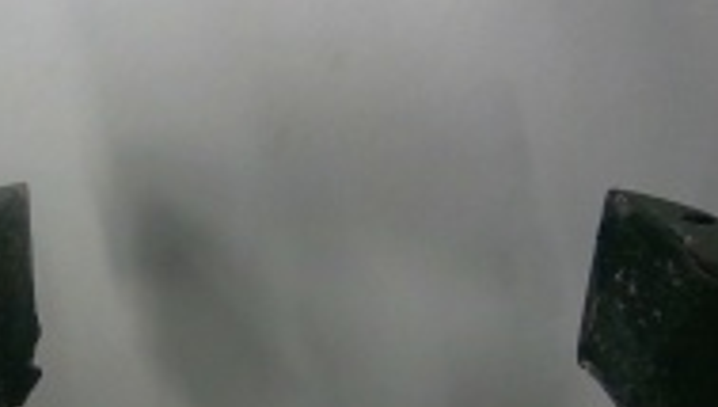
In this picture, how far from the camera is the point at (689, 28)? Use inches.
=> I'd estimate 4.7in.
Range to the point at (210, 237)? Use inches.
=> Roughly 4.9in.
What's the difference between how far the point at (161, 195) is and how far the point at (708, 306) is from the camera? Use inches.
=> That's about 1.6in.
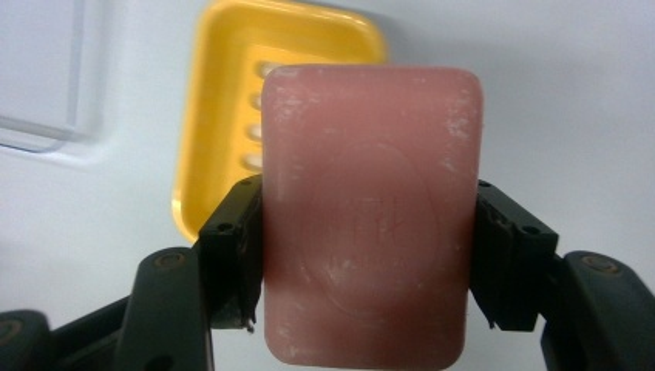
In this picture, how far from the camera is the point at (162, 204)? Use inches.
=> I'd estimate 8.5in.
Range to the point at (624, 138)? Use inches.
=> Roughly 7.5in.
What's the difference between how far the point at (178, 116) is and how far the point at (366, 164) is from the camera? Use inches.
=> That's about 5.6in.
